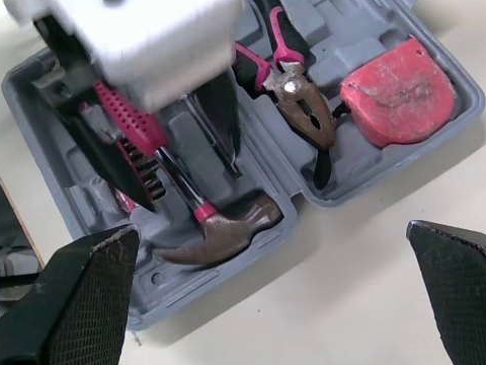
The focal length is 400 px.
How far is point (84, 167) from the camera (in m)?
0.258
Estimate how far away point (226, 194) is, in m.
0.237
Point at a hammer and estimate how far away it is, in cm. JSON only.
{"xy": [219, 237], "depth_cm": 22.7}
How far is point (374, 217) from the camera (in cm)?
23.5
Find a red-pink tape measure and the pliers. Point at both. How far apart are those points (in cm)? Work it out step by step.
Red-pink tape measure: at (399, 91), depth ≈ 23.3 cm
Pliers: at (295, 102), depth ≈ 24.3 cm
Offset in the image plane ≈ 6.0 cm
Depth offset = 24.3 − 23.3 = 1.0 cm
Straight-line distance = √(offset in the image plane² + depth offset²) = √(6.0² + 1.0²) = 6.1 cm
